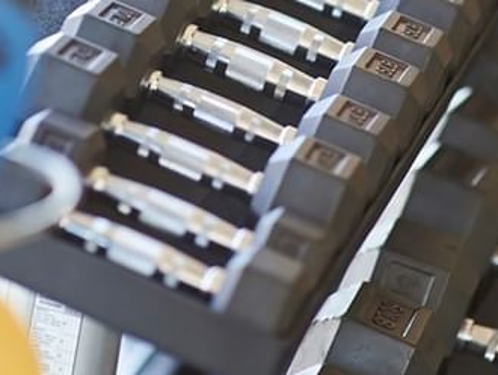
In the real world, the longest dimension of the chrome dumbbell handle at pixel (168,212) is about 11cm.
